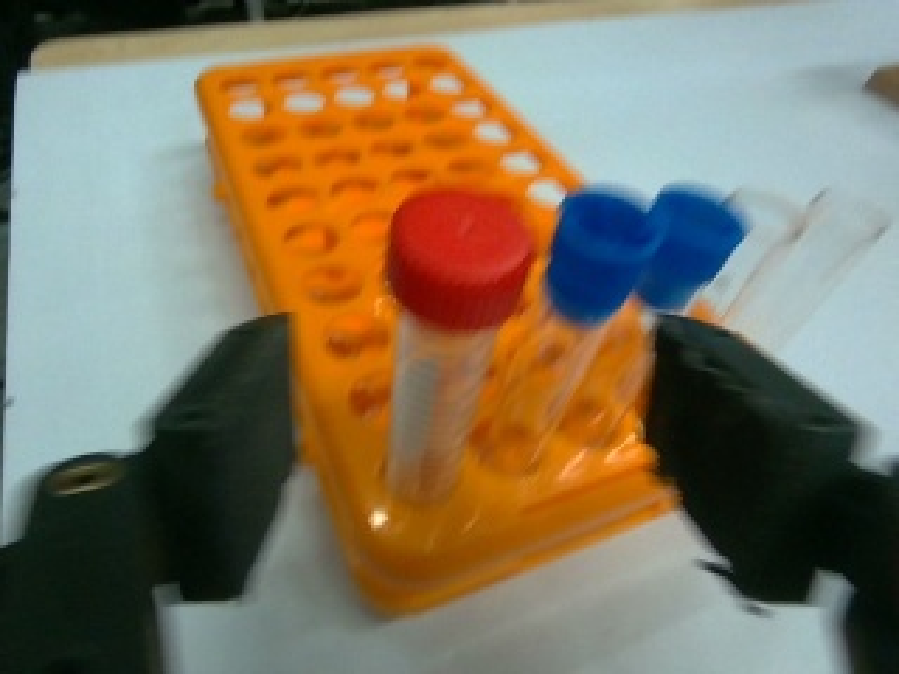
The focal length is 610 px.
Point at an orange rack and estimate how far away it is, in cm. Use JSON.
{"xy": [352, 130], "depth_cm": 24.4}
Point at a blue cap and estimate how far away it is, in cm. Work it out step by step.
Position in the image: (689, 214)
Edge pixels: (641, 300), (714, 197)
Size in the image = sqrt((714 - 641)^2 + (300 - 197)^2) = 126 px
Physical size ≈ 2.2 cm
Distance from the camera = focal length * physical size / size in the image = 610 * 2.2 / 126 = 10.7 cm
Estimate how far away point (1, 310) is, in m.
1.079
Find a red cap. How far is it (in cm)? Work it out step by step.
Position in the image: (459, 251)
Edge pixels: (389, 261), (529, 261)
Size in the image = 529 - 389 = 140 px
Physical size ≈ 2.0 cm
Distance from the camera = focal length * physical size / size in the image = 610 * 2.0 / 140 = 8.7 cm
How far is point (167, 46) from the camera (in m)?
0.431
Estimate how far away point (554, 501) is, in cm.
13.7
